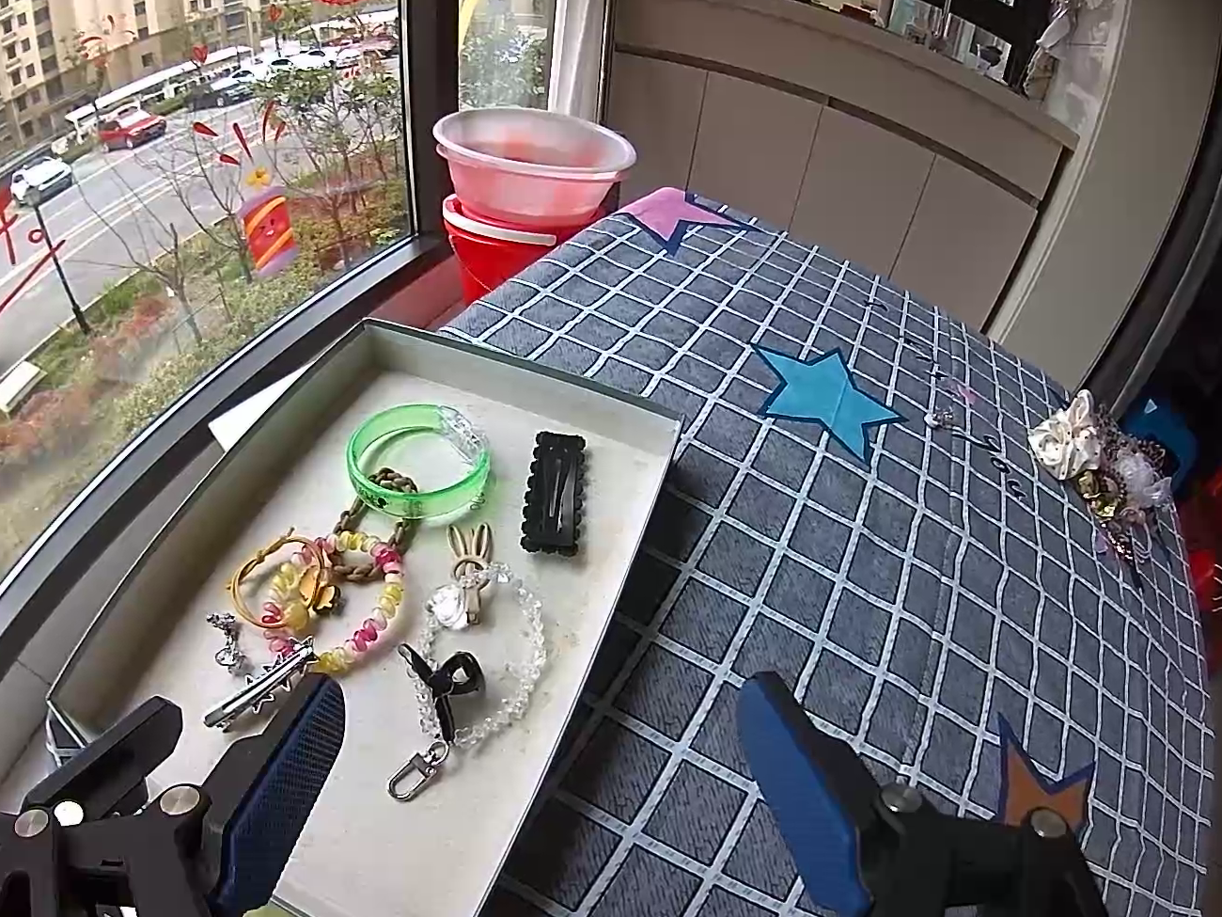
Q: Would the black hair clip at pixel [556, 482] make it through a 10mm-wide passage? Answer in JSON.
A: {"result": false}
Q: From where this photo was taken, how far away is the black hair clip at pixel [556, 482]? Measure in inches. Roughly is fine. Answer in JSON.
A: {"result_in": 12}
